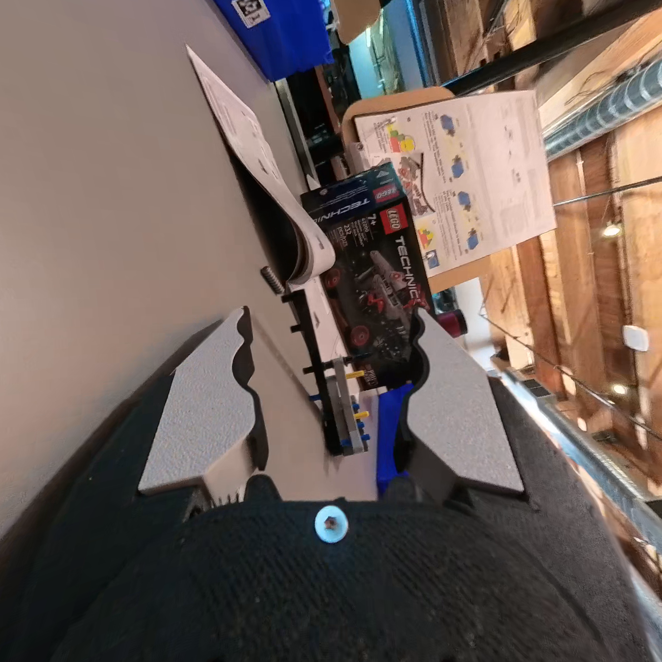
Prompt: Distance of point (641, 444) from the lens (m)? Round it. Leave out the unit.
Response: 3.7

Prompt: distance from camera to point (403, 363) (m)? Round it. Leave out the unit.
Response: 0.4

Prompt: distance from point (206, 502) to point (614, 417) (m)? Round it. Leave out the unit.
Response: 6.1

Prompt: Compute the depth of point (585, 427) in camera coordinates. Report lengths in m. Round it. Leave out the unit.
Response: 4.5

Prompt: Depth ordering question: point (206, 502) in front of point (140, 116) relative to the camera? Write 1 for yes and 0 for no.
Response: 1

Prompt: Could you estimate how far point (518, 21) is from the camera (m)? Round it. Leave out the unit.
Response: 3.8

